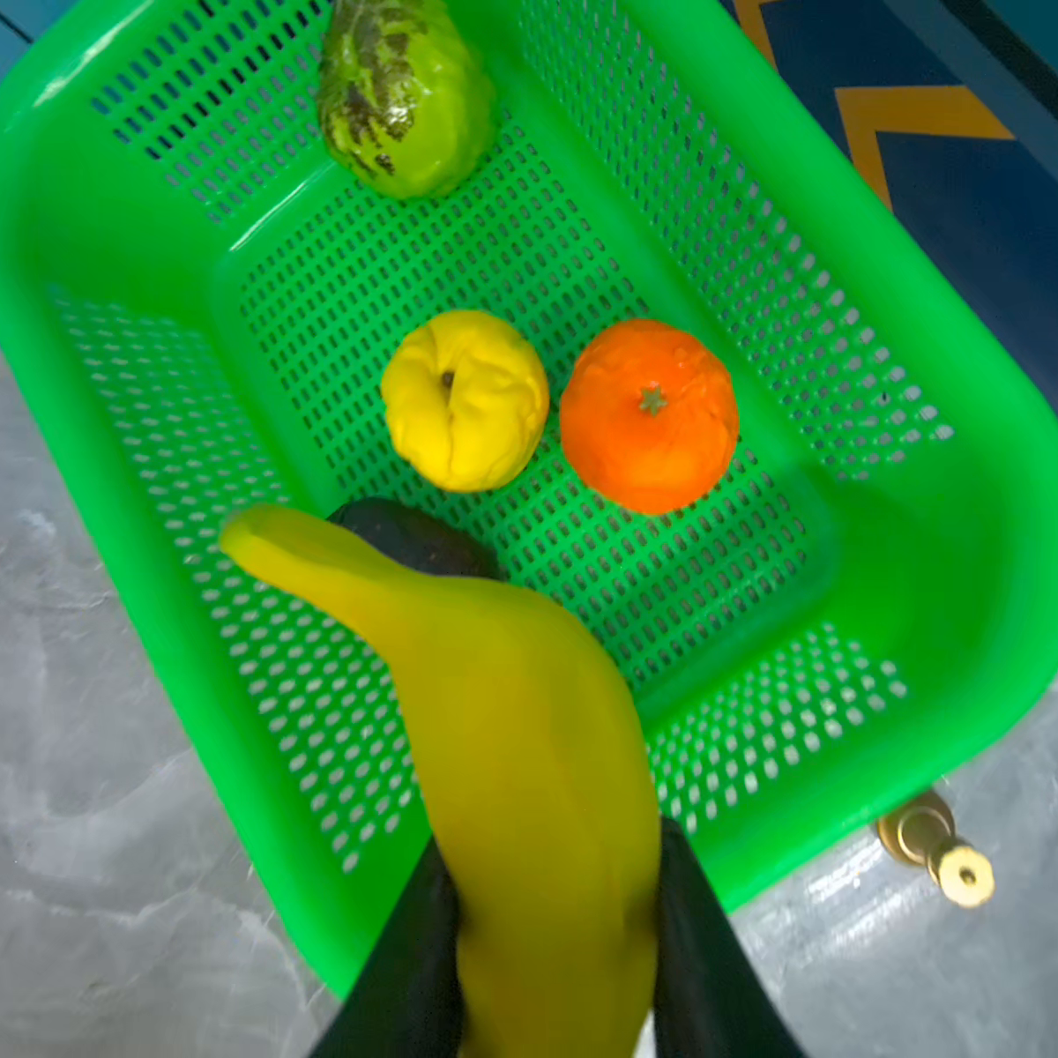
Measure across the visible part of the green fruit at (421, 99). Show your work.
Real span ~ 7.1 cm
Edge pixels: (319, 99), (494, 99)
Span in pixels = 494 - 319 = 175 px
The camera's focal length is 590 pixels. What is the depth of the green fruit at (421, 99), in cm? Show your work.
Depth = focal length * real span / span in pixels = 590 * 7.1 / 175 = 23.9 cm
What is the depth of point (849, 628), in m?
0.224
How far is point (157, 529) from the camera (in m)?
0.214
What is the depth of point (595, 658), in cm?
8.2
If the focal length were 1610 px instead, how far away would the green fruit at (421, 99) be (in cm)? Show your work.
Depth = focal length * real span / span in pixels = 1610 * 7.1 / 175 = 65.3 cm
